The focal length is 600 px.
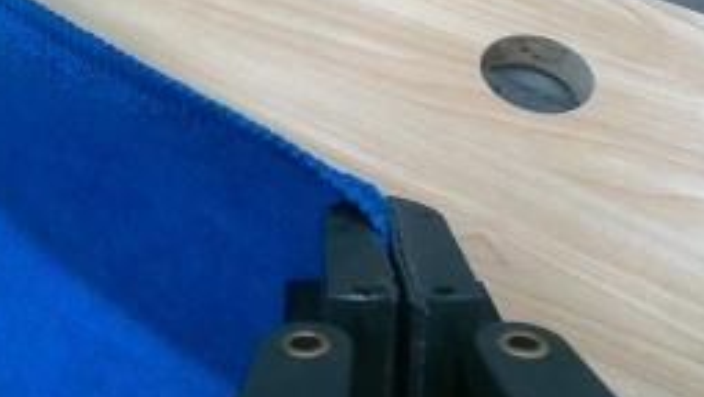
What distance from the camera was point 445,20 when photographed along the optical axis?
0.286 metres

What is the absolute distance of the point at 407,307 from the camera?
0.267 feet

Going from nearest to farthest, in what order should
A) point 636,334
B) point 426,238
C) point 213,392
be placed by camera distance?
1. point 426,238
2. point 213,392
3. point 636,334

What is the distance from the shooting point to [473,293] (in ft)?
0.261

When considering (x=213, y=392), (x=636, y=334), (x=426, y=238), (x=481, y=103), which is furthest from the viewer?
(x=481, y=103)

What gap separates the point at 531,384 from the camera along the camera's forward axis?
2.47 inches

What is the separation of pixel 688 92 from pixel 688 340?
0.398ft

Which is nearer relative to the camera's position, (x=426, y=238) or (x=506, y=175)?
(x=426, y=238)

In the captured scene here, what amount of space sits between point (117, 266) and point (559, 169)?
166mm

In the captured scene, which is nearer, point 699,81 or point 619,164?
point 619,164

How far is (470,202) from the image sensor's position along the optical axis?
0.225m

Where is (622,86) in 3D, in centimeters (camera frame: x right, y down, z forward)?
(11.8, -4.9, 26.7)

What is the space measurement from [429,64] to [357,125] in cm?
4.9

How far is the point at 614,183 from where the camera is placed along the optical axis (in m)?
0.235

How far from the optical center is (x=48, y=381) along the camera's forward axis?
177 mm

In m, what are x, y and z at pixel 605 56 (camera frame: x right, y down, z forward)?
(0.115, -0.064, 0.278)

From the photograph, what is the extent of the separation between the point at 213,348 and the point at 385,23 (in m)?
0.174

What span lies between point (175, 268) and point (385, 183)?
0.088 metres

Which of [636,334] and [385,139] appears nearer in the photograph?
[636,334]

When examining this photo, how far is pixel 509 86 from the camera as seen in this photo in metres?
0.266

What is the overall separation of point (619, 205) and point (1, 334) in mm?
220

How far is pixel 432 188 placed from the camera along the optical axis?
228mm

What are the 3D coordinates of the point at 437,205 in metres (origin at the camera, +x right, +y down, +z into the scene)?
(0.031, 0.003, 0.223)
